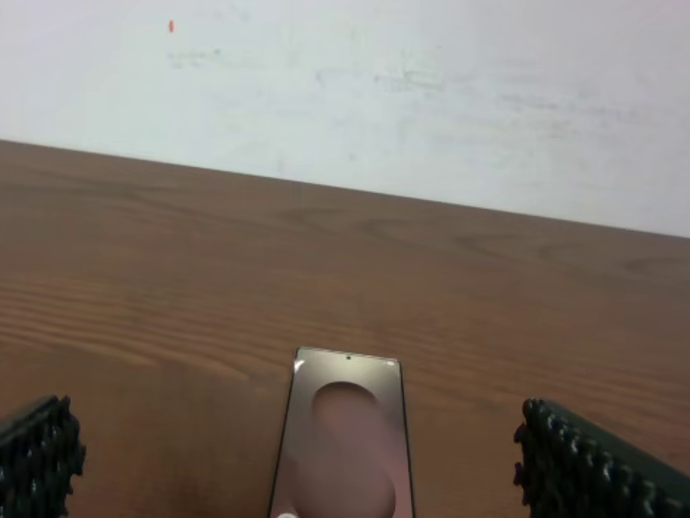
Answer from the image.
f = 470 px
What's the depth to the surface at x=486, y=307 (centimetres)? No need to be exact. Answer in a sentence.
From where the picture was taken, the surface at x=486, y=307 is about 44 centimetres away.
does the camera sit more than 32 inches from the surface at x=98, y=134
no
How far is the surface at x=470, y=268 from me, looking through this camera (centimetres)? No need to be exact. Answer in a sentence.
The camera sees the surface at x=470, y=268 at a depth of 49 centimetres.
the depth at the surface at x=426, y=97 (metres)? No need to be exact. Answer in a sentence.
Seen from the camera, the surface at x=426, y=97 lies at a depth of 0.55 metres.
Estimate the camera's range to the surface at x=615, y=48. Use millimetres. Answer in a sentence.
The surface at x=615, y=48 is at a depth of 539 millimetres.
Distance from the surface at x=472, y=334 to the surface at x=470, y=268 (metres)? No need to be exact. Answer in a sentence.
Going straight from the surface at x=470, y=268 to the surface at x=472, y=334 covers 0.11 metres.
